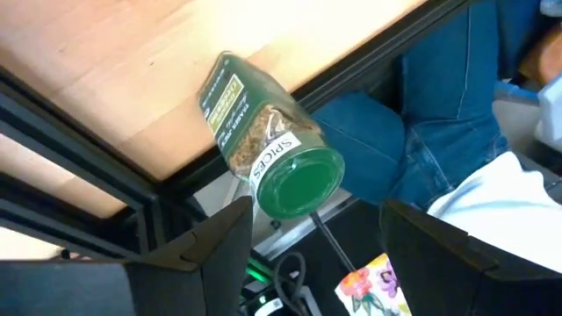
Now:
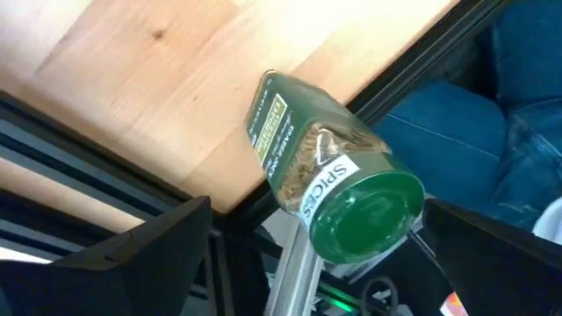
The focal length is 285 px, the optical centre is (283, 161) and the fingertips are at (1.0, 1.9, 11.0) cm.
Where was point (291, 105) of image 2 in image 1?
[247, 86]
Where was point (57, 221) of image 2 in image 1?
out of view
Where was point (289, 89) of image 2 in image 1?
[244, 72]
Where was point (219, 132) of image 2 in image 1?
[170, 100]
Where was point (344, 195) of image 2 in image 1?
[288, 162]
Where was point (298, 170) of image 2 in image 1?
[249, 141]
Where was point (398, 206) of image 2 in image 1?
[325, 175]
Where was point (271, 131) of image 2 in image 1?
[226, 106]
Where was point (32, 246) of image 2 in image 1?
out of view
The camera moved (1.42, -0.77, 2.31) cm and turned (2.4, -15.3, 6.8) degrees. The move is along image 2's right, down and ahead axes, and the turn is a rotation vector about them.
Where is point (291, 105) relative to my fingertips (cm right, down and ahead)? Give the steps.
Match in image 1: (247, 86)
Lens distortion: small
Without the rotation = (247, 86) rotated by (-2.4, 15.3, -6.8) degrees = (315, 99)
Shift in x = 315 − 291 = 24 px
Pixels from centre = 315 − 283 = 32 px
Depth = (focal length × move right − pixels from centre × move ahead) ÷ shift = (285 × 1.42 − 32 × 2.31) ÷ 24 = (404.7 − 73.92) ÷ 24 = 330.78 ÷ 24 = 13.8 cm
Right of the camera = (x − centre x) × depth ÷ focal length = (291 − 283) × 13.8 ÷ 285 = 0.4 cm
Down from the camera = (y − centre y) × depth ÷ focal length = (105 − 161) × 13.8 ÷ 285 = -2.7 cm
Offset = (right, down, depth) − fingertips = (0.4, -2.7, 13.8) − (1.0, 1.9, 11.0) = (-0.6, -4.6, 2.8) cm
Between the fingers? no
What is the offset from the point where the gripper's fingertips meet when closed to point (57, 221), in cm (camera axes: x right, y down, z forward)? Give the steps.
Match in image 1: out of view, so can't triangulate
Depth by eye ≈ 17.5 cm
Right of the camera ≈ -14.1 cm
Down from the camera ≈ 3.8 cm
Offset = (right, down, depth) − fingertips = (-14.1, 3.8, 17.5) − (1.0, 1.9, 11.0) = (-15.1, 1.9, 6.5) cm
Between the fingers? no
